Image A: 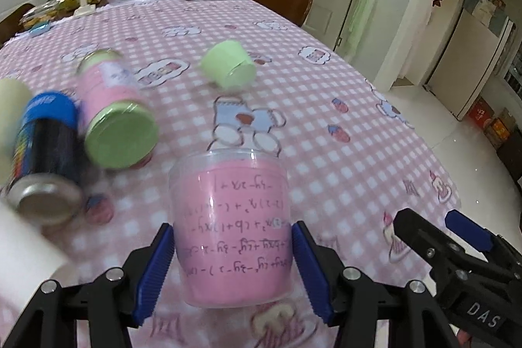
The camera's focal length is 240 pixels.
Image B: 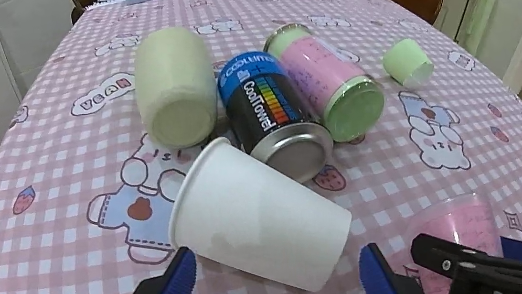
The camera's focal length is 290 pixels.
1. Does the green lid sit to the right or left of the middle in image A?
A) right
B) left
B)
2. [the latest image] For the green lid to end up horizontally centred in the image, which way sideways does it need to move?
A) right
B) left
B)
